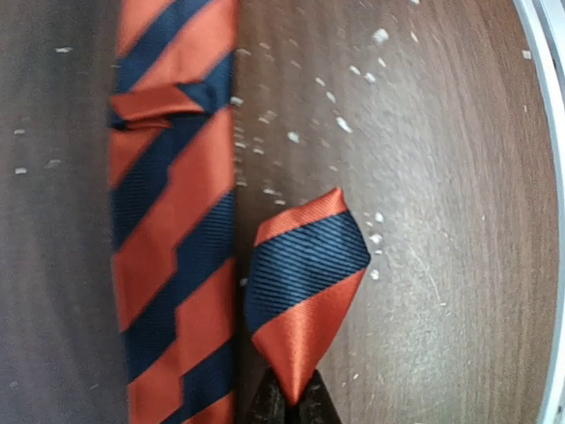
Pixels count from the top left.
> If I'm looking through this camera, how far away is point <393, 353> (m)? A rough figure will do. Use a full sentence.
Point <393, 353> lies at roughly 0.13m from the camera.
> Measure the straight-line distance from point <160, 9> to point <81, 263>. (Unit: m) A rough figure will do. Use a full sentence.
Measured in 3D, the distance from point <160, 9> to point <81, 263> is 0.12m.
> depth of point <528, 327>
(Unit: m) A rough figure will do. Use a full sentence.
As far as I can tell, point <528, 327> is 0.13m from the camera.
